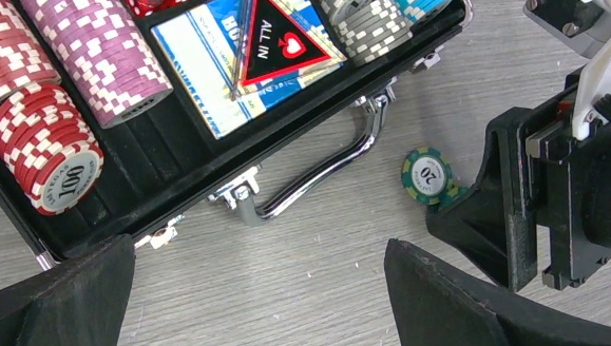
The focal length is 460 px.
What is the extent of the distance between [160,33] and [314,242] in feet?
0.49

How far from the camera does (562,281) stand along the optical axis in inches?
9.40

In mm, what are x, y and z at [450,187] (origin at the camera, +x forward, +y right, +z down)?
(333, 101, 11)

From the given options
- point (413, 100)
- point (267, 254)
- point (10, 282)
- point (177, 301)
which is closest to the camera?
point (10, 282)

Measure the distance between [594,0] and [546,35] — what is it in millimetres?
217

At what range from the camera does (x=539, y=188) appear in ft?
0.77

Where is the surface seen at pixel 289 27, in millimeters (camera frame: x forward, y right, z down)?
(251, -9, -79)

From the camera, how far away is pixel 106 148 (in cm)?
21.6

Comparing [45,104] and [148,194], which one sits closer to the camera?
[45,104]

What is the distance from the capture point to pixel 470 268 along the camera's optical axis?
339mm

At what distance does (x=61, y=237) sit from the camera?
20.2 centimetres

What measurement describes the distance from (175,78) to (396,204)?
168 millimetres

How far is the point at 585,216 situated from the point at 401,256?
142 mm

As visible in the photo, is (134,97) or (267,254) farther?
(267,254)

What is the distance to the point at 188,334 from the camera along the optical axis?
24.7 cm

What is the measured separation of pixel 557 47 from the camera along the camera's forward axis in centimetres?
39.9

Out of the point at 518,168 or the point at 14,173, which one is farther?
the point at 518,168

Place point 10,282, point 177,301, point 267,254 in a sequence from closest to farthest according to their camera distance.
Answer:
1. point 10,282
2. point 177,301
3. point 267,254

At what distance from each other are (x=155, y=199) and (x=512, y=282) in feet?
0.64

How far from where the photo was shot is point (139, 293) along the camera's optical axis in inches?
9.36

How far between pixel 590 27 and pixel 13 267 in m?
0.28

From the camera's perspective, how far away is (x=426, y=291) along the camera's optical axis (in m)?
0.11

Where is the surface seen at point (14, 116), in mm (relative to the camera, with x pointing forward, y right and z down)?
(181, -122, -24)
